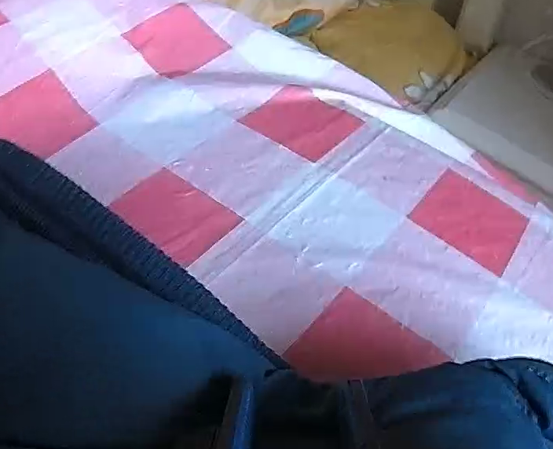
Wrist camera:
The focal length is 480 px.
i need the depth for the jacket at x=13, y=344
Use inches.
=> Close to 4.6 in.
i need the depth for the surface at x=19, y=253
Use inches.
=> Close to 5.4 in.
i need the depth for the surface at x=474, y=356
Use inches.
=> Close to 7.4 in.
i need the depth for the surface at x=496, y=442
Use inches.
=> Close to 4.1 in.
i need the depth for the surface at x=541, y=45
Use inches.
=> Close to 29.9 in.
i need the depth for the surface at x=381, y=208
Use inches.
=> Close to 9.5 in.
